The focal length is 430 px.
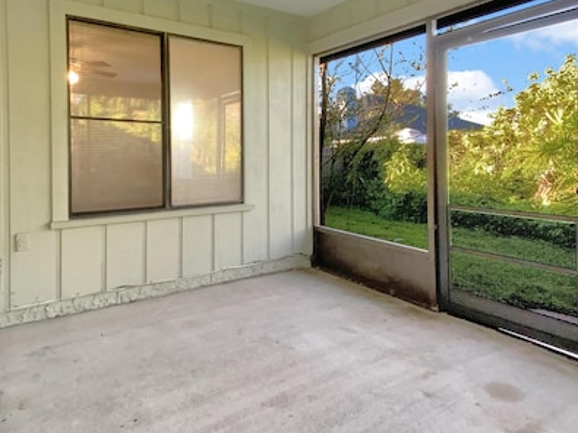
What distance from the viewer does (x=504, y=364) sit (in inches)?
106

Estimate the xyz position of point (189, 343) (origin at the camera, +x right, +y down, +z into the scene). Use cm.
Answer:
(-68, 85, 286)

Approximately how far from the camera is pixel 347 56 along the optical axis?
4.52 m

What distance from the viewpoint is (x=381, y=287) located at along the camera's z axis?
409 centimetres

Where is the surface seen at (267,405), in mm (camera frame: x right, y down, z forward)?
(-117, 943, 2152)

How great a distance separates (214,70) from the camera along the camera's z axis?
161 inches

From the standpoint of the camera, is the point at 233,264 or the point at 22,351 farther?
the point at 233,264

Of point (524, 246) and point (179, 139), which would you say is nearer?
point (524, 246)

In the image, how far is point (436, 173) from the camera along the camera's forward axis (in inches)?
139

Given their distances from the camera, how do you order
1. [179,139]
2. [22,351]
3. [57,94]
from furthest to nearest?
[179,139] > [57,94] > [22,351]

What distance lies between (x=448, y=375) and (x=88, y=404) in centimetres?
195

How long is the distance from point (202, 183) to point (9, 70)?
1.80 metres

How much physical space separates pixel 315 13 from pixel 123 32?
208cm

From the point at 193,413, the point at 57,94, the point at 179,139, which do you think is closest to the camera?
the point at 193,413

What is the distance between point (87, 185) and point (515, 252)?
10.7 ft

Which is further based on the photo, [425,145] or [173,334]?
[425,145]

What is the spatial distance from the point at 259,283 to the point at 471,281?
1896 millimetres

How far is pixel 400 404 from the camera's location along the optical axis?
2.21 m

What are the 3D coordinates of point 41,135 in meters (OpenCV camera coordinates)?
(-1.88, -0.62, 3.13)

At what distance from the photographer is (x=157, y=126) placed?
3.74m

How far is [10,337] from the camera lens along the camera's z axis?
285 centimetres

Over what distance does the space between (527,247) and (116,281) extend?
3134mm

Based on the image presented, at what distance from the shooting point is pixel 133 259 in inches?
144
